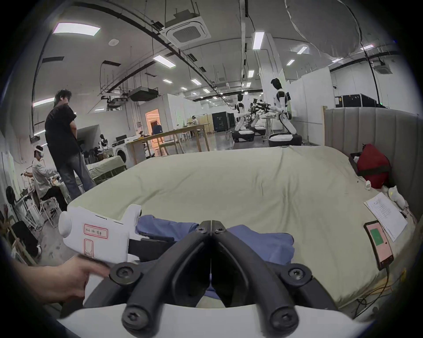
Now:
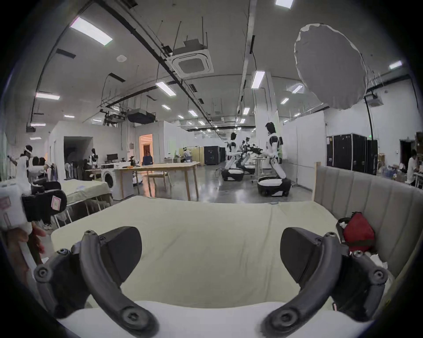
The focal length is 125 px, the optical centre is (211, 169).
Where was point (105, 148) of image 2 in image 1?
[113, 132]
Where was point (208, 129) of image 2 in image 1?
[214, 97]
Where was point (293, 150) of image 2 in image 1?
[302, 109]
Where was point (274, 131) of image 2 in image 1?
[280, 87]
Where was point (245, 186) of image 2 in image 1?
[256, 145]
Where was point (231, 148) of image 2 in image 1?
[239, 109]
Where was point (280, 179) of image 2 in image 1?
[291, 135]
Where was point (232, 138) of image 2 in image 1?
[239, 100]
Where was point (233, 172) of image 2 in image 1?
[243, 133]
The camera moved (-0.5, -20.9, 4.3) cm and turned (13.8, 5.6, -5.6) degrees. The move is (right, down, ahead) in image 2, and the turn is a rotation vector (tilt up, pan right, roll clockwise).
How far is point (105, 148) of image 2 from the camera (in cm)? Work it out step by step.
In image 1: (113, 132)
Lens distortion: too large to triangulate
Depth by eye ≈ 558.9 cm
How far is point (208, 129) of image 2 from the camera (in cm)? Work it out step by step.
In image 1: (214, 97)
Lens distortion: too large to triangulate
Depth by eye ≈ 847.9 cm
